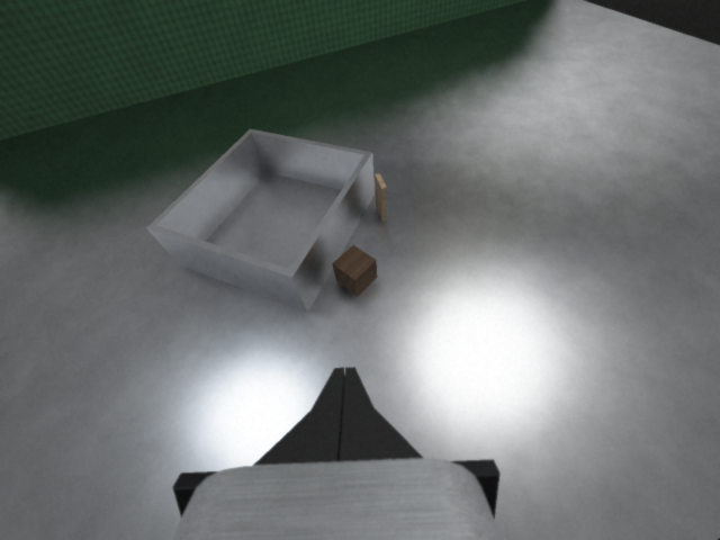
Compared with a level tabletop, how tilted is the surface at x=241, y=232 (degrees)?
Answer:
0
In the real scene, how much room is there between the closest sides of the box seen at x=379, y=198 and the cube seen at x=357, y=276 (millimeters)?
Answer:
78
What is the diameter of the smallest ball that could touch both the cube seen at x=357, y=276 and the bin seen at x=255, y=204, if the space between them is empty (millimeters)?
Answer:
12
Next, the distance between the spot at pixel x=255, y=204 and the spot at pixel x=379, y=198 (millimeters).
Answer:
190
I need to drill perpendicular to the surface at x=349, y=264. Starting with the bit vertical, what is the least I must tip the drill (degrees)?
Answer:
0
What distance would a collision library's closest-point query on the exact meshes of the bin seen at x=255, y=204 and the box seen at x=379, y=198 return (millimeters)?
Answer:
11
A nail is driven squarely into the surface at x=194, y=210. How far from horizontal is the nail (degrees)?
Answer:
0
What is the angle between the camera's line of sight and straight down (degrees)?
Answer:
36
